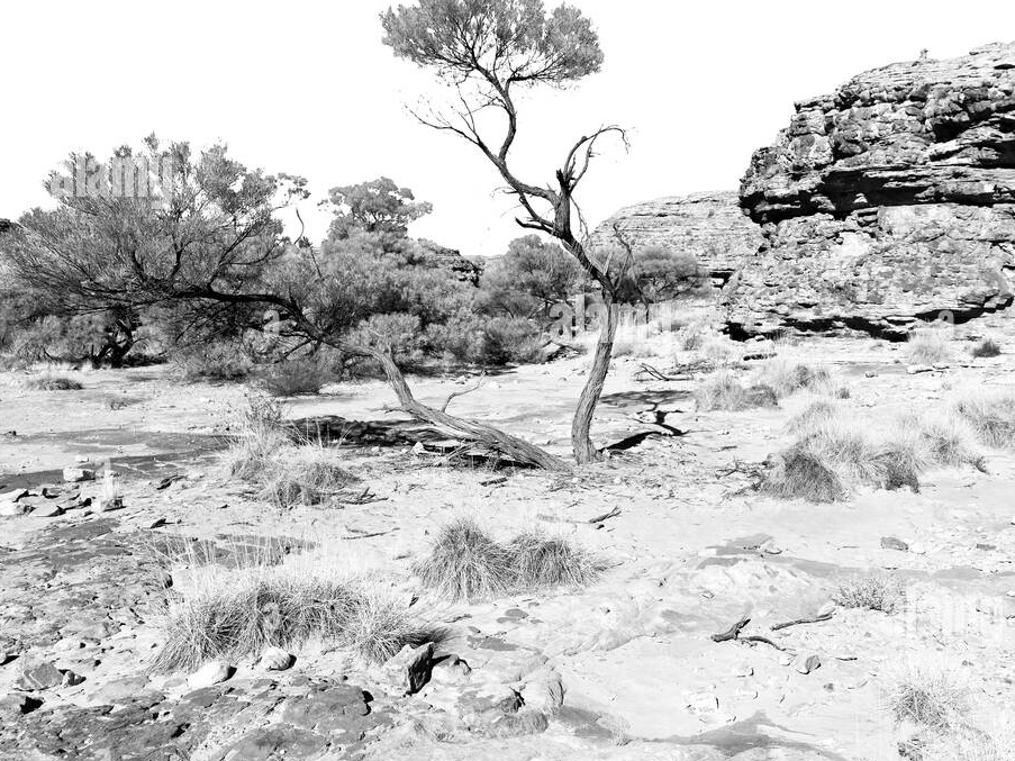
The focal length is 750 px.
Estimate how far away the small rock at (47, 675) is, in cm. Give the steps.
Edges: (20, 686), (82, 676)
True size ≈ 33.4 cm
Size in the image = sqrt((82 - 20)^2 + (686 - 676)^2) = 63 px
Distance from the camera = focal length * true size / size in the image = 750 * 33.4 / 63 = 397.6 cm
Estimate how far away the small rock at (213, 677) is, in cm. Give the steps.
Edges: (186, 684), (232, 665)
True size ≈ 26.1 cm
Size in the image = sqrt((232 - 186)^2 + (684 - 665)^2) = 50 px
Distance from the camera = focal length * true size / size in the image = 750 * 26.1 / 50 = 391.5 cm
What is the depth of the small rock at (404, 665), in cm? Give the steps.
Edges: (381, 669), (431, 669)
True size ≈ 27.1 cm
Size in the image = 431 - 381 = 50 px
Distance from the camera = focal length * true size / size in the image = 750 * 27.1 / 50 = 406.5 cm
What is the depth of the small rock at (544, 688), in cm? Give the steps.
Edges: (517, 690), (565, 690)
True size ≈ 25.1 cm
Size in the image = 565 - 517 = 48 px
Distance from the camera = focal length * true size / size in the image = 750 * 25.1 / 48 = 392.2 cm
